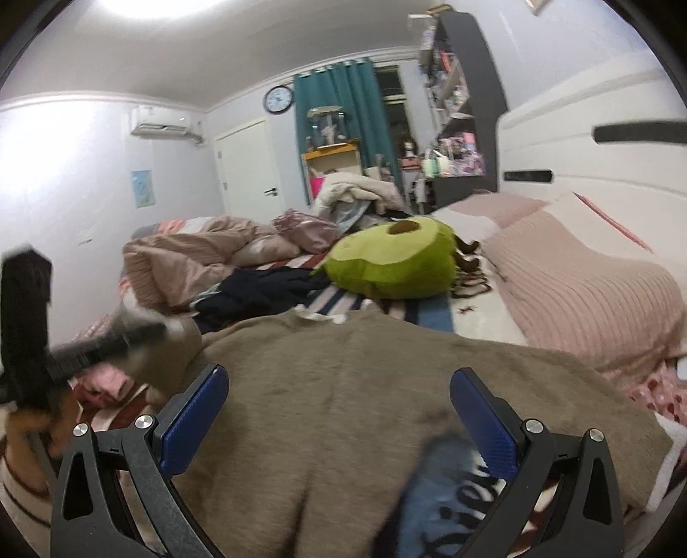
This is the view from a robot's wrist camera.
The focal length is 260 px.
How far does the camera sit from the green avocado plush at x=395, y=262? Give it in cm.
Answer:
54 cm
How far does the camera sit from the bookshelf at x=464, y=99? Give it in cm.
Answer:
122 cm
How far does the camera sit from the point at x=278, y=420? Give it in cm.
Answer:
29 cm
How far does the camera sit from the point at x=521, y=329? Give it in cm.
Answer:
37 cm
How far does the camera sit from the pink quilt at x=193, y=257? Give it in cm.
Answer:
84 cm
